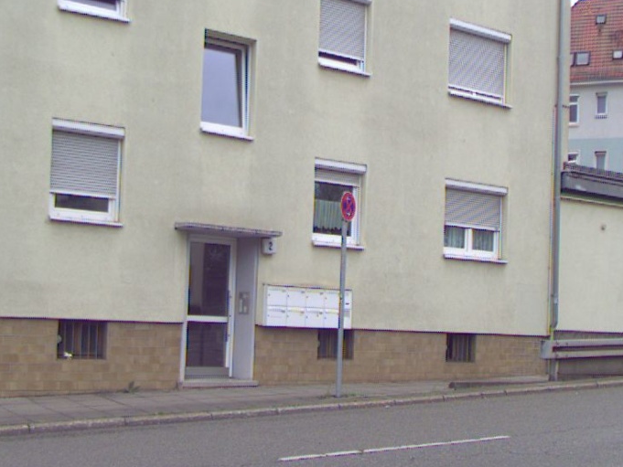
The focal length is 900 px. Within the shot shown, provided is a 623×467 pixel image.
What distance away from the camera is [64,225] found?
41.6 feet

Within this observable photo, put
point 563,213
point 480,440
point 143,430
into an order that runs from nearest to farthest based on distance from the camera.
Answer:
point 480,440 → point 143,430 → point 563,213

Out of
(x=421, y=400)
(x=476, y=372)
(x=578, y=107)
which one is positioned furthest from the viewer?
(x=578, y=107)

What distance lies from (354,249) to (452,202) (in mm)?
2661

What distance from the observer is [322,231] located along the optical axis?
15.5m

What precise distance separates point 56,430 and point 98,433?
0.54m

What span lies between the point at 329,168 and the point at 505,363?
5387 millimetres

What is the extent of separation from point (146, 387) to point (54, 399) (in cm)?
151

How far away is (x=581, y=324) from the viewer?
53.6 ft

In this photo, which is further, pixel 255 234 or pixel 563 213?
pixel 563 213

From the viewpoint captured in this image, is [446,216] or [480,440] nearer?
[480,440]

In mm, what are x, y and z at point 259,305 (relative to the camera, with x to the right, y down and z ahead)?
(-851, 1123, 14428)

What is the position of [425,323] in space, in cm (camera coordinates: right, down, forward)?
(206, 159, 1658)

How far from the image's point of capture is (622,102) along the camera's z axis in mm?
54915

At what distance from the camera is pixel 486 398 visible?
12.9 metres

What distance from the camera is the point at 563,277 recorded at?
18.9 meters

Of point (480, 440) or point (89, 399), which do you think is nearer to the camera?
point (480, 440)

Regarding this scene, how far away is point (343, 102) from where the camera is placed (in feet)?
51.4

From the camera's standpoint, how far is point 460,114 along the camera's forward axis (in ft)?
56.7

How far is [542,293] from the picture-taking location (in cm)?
1844

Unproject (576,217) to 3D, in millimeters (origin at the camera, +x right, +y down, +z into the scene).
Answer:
(5481, -311, 19165)

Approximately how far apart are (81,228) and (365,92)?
18.9ft

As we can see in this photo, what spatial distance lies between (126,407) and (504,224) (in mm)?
9500
